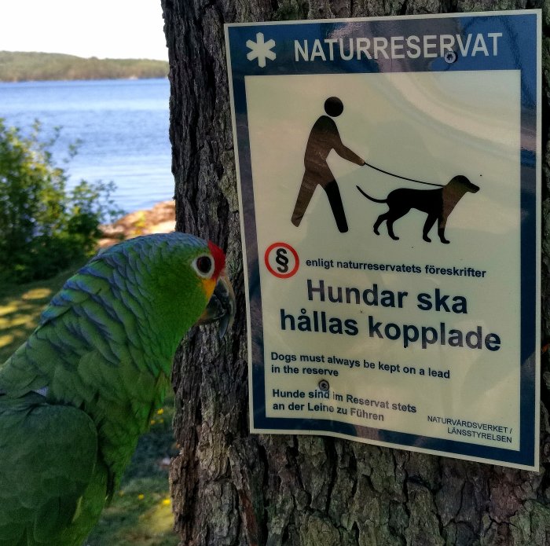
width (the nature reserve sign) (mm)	200
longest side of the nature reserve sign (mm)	295
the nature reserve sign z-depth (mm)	632
